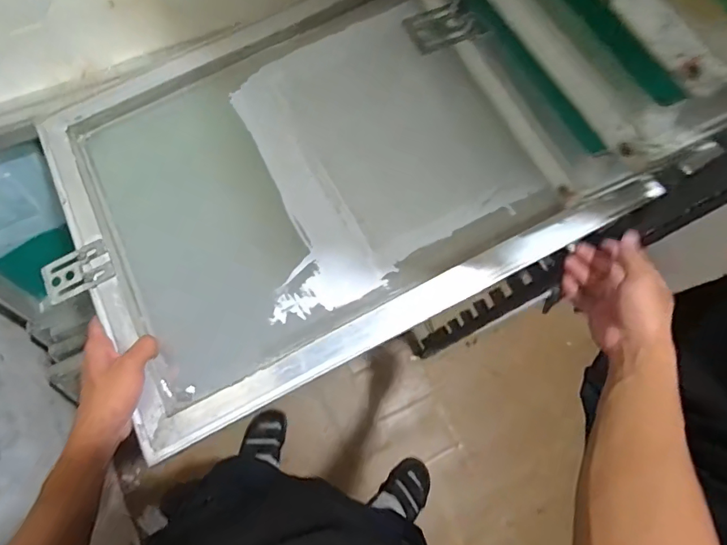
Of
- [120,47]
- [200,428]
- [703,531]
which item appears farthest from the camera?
[120,47]

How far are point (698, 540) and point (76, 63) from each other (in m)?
0.838

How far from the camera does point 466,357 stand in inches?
57.43

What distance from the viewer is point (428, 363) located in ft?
4.755

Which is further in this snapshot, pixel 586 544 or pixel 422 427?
pixel 422 427

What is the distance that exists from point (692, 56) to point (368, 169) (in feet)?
1.131

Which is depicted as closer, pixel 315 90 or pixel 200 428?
pixel 200 428

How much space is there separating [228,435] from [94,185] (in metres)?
0.898

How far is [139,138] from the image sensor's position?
21.33 inches

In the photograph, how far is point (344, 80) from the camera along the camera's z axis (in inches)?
23.55

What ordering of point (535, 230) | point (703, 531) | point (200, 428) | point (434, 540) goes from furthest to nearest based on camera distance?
point (434, 540) > point (535, 230) > point (200, 428) > point (703, 531)

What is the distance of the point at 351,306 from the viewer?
51.6 cm

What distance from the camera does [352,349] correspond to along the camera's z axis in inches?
18.85

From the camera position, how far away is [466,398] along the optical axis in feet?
4.743

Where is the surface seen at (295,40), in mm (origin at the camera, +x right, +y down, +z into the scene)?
(-98, -330, 597)

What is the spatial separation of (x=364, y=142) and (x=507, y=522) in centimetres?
121.6

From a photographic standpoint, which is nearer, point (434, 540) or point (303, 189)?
point (303, 189)

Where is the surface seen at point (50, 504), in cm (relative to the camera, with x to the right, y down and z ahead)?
(-27.4, 20.1, 37.6)

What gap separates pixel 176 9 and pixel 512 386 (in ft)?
4.378

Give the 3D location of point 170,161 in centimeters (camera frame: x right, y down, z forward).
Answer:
(-24.7, -14.1, 53.1)

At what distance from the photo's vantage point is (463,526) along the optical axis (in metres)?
1.349

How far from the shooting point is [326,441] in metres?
1.358

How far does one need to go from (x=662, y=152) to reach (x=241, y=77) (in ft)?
1.580
